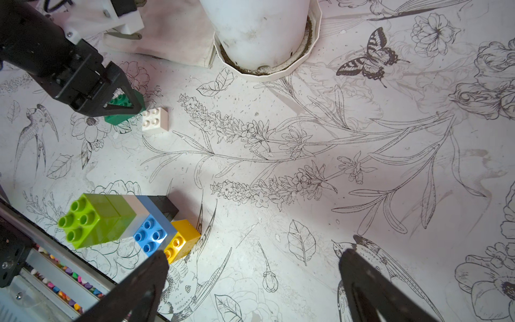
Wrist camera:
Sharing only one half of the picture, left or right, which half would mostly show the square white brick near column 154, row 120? left
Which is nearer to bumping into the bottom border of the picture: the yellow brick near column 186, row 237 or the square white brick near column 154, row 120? the yellow brick
